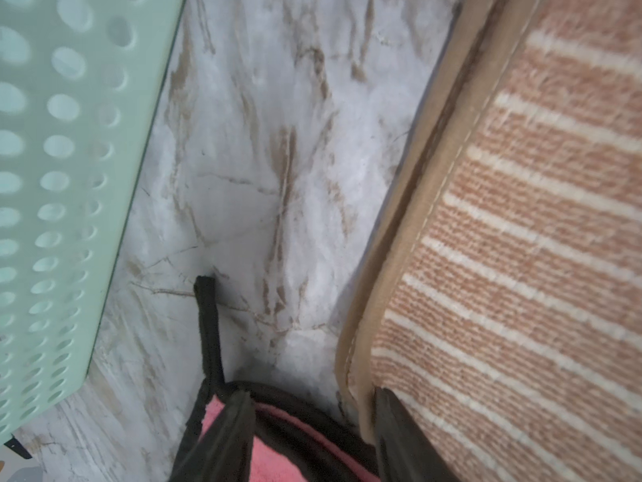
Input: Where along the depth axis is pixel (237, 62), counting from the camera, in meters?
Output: 0.105m
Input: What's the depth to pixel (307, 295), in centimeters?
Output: 11.5cm
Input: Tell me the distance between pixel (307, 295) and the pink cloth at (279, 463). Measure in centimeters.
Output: 6.8cm
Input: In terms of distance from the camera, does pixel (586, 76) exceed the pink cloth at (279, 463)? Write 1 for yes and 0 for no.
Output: 0
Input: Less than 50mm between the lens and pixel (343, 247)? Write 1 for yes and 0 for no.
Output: 0
